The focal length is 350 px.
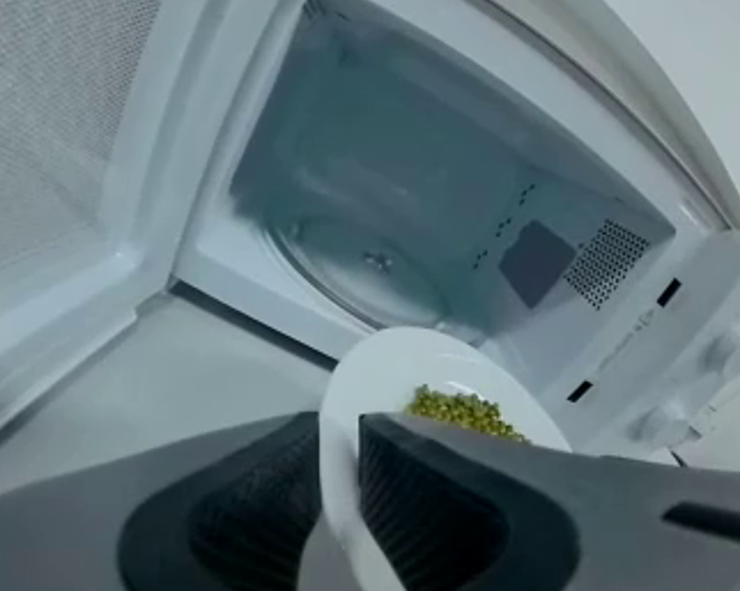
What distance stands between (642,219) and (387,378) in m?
0.24

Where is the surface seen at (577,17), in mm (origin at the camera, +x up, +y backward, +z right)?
(141, -134, 113)

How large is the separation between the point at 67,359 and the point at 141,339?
5.2 centimetres

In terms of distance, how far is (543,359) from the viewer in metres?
0.28

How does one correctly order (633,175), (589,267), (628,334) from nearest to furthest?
(633,175), (628,334), (589,267)

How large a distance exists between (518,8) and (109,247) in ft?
0.77

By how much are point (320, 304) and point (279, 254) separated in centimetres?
5.1

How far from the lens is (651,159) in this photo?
172 mm

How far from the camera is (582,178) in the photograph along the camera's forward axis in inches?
11.71

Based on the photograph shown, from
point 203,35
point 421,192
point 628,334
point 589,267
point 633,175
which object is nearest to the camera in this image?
point 203,35

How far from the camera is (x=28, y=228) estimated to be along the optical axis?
3.45 inches

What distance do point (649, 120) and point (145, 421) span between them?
0.32 m

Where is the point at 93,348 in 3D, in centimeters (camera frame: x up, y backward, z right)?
(-3.1, -14.8, -14.0)

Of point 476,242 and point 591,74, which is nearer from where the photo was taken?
point 591,74

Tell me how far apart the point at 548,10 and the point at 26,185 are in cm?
23.9

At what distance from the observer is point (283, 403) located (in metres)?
0.21

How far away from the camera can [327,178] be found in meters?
0.43

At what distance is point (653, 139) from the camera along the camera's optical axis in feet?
0.54

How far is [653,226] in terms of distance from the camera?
0.713ft

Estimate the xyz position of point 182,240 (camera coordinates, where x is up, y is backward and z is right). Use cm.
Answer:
(3.3, -19.9, -11.8)

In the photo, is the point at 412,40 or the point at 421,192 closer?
the point at 412,40

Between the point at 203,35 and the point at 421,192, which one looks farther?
the point at 421,192

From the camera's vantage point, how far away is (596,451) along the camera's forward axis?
9.94 inches
